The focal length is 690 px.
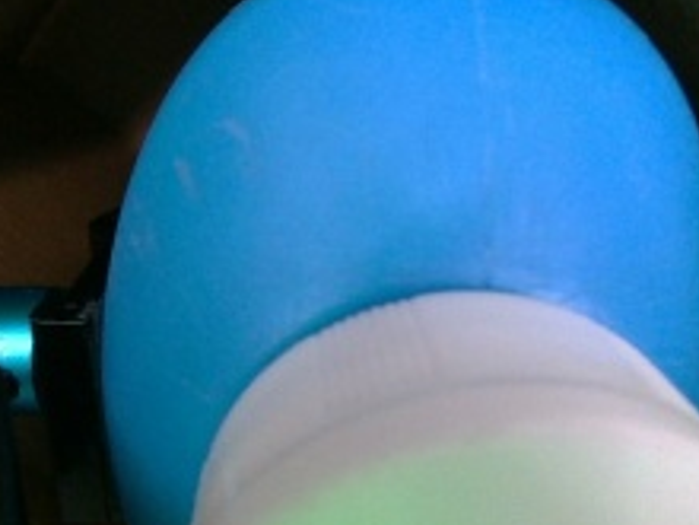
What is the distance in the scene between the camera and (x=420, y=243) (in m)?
0.068

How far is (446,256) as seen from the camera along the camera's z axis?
6.8 cm

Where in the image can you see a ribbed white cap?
[494, 482]

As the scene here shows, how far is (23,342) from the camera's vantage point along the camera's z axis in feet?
0.267

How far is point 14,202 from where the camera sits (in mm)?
137

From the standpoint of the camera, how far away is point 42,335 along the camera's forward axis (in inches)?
3.20

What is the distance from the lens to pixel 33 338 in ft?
0.266

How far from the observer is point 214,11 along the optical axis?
0.635ft
